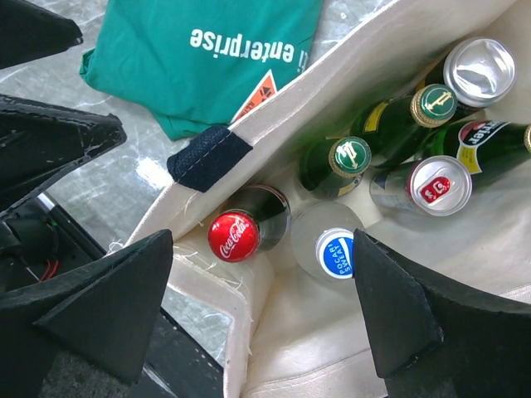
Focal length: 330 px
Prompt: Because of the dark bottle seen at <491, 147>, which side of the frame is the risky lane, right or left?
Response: Right

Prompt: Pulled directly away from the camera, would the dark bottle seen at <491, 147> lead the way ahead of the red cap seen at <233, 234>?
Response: Yes

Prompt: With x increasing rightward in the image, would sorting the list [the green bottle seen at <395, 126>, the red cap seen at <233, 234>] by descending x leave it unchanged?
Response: Yes

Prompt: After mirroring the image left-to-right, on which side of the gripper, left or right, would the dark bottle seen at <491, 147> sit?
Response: Left

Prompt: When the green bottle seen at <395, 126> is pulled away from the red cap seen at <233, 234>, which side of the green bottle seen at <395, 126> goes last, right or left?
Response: Left

